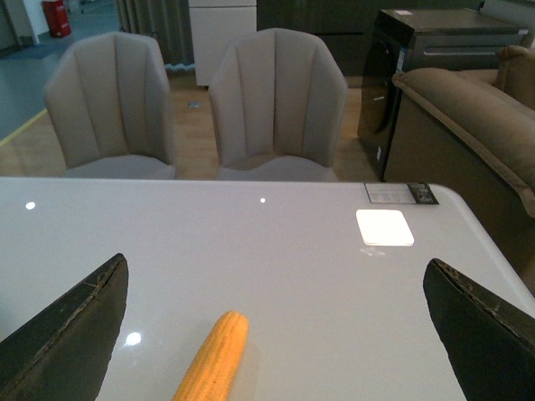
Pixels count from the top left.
Question: how far up or down should you move the gripper, in its own frame, to line up on the corn at (213,358) in mm? No need to be exact. Digits only. Count up as positive.
Answer: -282

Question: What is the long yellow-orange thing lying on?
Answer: The white table

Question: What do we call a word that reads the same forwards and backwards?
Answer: A word that reads the same both ways is called a palindrome.

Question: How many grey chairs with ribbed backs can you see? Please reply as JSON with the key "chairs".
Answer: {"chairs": 2}

Question: how far sideways is the corn at (213,358) from the tool tip
Use mm. No need to be exact. Digits only. Positive means right.
Answer: -43

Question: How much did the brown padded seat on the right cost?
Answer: I can't tell its price from a photo.

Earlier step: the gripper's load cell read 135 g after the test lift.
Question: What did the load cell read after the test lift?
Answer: 135 g

Question: What's the camera's distance to the corn at (213,358) in mm? No need to be exact. Digits only.
Answer: 387

